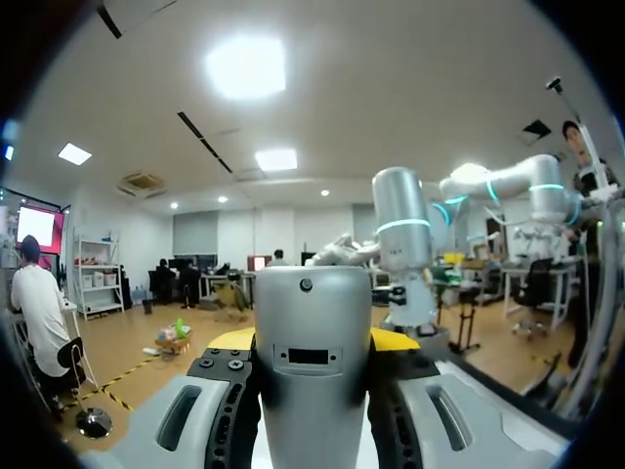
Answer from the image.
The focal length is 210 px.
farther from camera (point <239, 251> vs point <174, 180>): point <239, 251>
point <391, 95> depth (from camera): 161cm
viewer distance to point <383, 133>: 234cm
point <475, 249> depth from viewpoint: 328cm
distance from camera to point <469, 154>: 253cm
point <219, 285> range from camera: 324cm
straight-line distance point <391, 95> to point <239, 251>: 444cm
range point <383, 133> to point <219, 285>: 347cm
